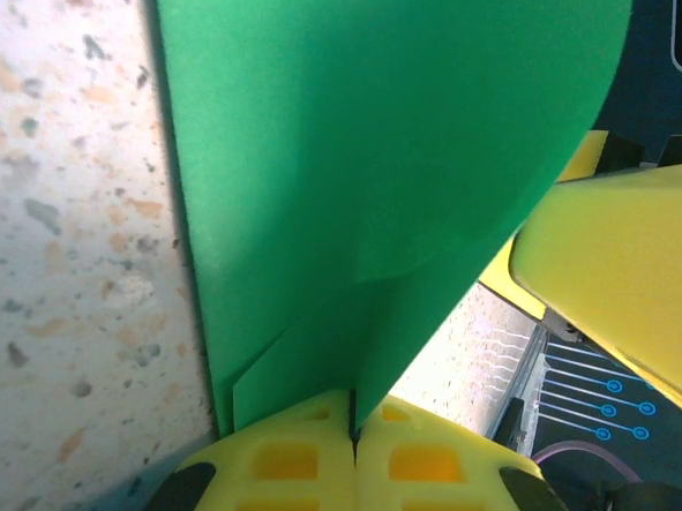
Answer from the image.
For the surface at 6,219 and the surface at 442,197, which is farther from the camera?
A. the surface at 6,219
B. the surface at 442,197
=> B
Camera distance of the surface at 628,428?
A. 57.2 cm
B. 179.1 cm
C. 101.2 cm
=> A
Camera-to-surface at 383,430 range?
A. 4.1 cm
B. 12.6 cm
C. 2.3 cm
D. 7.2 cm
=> D
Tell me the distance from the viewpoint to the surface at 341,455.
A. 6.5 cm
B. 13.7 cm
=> A
